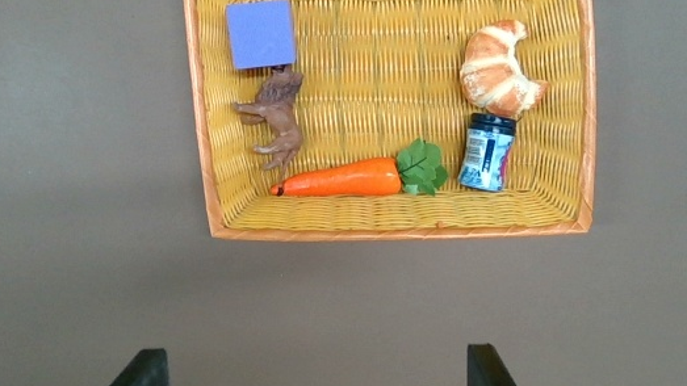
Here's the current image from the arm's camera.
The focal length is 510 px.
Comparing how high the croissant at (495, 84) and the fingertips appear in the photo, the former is higher.
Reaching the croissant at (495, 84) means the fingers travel 0.16 meters to the right, 0.10 meters up and 0.36 meters forward.
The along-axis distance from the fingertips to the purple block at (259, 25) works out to 0.34 meters.
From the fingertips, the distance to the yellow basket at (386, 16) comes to 0.44 meters.
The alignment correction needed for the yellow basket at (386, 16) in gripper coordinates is 0.05 meters to the right and 0.18 meters up.
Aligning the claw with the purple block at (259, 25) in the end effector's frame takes 0.08 meters to the left and 0.16 meters up.
